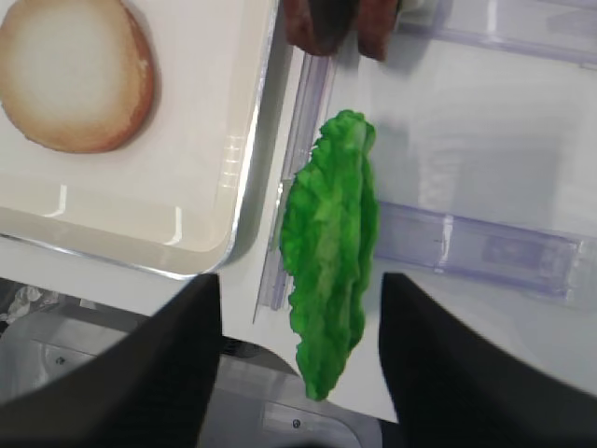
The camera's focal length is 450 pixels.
<question>What's the camera depth reading for the green lettuce located at (x=328, y=243)?</question>
<answer>18.9 centimetres</answer>
<question>Please tell me whether the spot at (x=85, y=406) or the spot at (x=15, y=172) is farther from the camera.</question>
<answer>the spot at (x=15, y=172)</answer>
<question>Estimate how far from the lens the spot at (x=432, y=172) is.</question>
<answer>25.7 centimetres</answer>
<question>how far is it the spot at (x=432, y=172) to the green lettuce located at (x=328, y=243)</question>
<answer>9.9 centimetres</answer>
<question>distance the spot at (x=85, y=406) and the spot at (x=15, y=172)</question>
<answer>28.1 centimetres</answer>
<question>Along the viewing direction, how far away is the spot at (x=14, y=73)?</question>
<answer>26.7 centimetres</answer>
<question>Where along the depth axis is the spot at (x=390, y=131), counting from the camera?</question>
<answer>25.8 centimetres</answer>
